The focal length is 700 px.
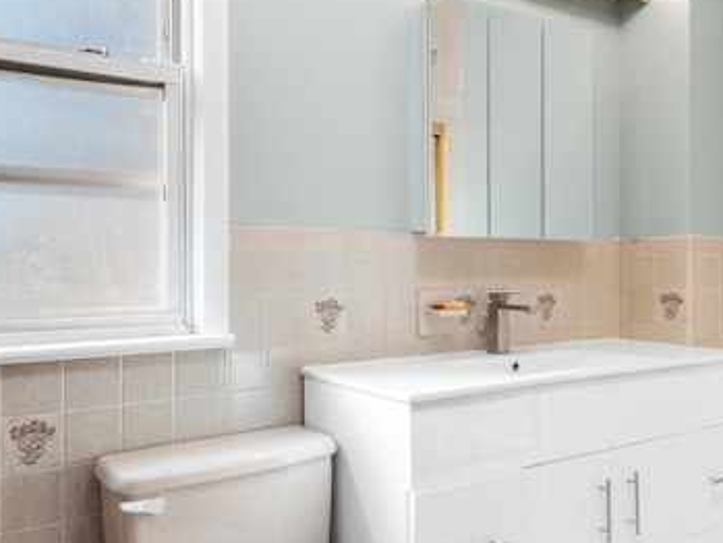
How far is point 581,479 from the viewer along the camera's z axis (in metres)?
1.55

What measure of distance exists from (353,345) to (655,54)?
1.35 metres

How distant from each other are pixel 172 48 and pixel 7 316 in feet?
2.20

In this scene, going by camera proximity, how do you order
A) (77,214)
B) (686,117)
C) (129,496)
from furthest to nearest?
(686,117) → (77,214) → (129,496)

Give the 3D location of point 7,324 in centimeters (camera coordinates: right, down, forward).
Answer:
(-70, 10, 140)

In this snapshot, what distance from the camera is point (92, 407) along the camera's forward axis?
4.60 feet

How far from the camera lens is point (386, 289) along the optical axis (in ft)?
5.88

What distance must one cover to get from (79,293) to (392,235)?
29.7 inches

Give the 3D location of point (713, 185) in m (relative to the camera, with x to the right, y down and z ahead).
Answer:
(1.09, -0.27, 2.15)

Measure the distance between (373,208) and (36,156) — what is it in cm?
77

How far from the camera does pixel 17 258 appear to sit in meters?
1.44

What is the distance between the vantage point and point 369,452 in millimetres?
1421

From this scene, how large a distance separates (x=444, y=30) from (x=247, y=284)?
0.83 meters

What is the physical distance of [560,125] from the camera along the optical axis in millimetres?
2049

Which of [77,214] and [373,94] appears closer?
[77,214]

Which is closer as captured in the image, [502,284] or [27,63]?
[27,63]

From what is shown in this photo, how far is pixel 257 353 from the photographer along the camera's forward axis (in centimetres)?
160

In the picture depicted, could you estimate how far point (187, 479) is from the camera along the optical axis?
129 cm

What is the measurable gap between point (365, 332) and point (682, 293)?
102cm

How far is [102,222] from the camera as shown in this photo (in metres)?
1.52

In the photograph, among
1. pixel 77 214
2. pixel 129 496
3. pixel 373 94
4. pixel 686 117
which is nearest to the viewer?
pixel 129 496

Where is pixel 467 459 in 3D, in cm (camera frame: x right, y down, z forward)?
(21, 37, 138)

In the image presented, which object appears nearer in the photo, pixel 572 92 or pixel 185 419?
pixel 185 419
